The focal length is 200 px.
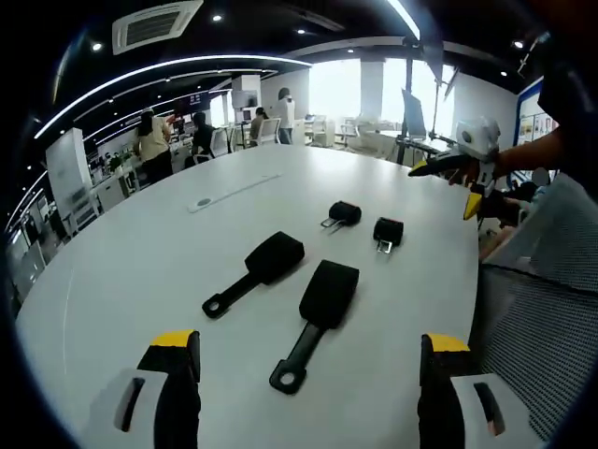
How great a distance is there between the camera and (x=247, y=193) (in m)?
0.476

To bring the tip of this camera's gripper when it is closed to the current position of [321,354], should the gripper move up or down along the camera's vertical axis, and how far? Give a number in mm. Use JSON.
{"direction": "down", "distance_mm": 56}

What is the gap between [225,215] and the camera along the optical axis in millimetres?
395

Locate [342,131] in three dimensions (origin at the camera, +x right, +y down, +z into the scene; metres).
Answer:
(0.774, -2.423, 3.896)

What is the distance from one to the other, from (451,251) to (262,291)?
1.015ft

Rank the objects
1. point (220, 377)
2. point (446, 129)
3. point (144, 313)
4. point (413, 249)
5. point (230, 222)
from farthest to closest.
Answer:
point (446, 129) > point (230, 222) > point (413, 249) > point (144, 313) > point (220, 377)

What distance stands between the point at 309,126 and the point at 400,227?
4505 millimetres

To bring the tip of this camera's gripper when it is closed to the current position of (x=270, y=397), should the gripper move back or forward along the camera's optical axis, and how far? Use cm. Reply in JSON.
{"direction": "forward", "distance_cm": 2.4}

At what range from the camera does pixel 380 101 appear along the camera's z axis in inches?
129.50

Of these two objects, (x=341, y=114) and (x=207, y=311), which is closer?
(x=207, y=311)

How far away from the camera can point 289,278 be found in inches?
10.05

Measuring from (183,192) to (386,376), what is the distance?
2.235 ft

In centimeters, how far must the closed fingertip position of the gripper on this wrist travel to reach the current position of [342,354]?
8.6

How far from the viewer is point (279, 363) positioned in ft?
0.533

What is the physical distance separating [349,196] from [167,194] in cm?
59.9

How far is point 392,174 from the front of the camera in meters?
0.552

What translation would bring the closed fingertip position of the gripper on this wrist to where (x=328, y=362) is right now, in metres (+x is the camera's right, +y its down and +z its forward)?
(0.017, 0.061, 0.052)

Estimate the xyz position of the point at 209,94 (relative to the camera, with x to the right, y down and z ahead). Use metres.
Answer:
(-2.856, -4.257, 4.069)

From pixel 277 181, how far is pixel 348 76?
4645 millimetres

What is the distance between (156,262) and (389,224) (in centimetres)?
41.1

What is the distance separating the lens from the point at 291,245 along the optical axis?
0.867 feet

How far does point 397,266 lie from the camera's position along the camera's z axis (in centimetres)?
26.1

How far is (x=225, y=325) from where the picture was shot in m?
0.200

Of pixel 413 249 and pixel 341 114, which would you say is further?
pixel 341 114

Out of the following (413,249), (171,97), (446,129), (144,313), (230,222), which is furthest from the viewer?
(171,97)

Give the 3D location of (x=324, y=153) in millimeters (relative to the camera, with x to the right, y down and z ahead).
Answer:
(69, -350, 749)
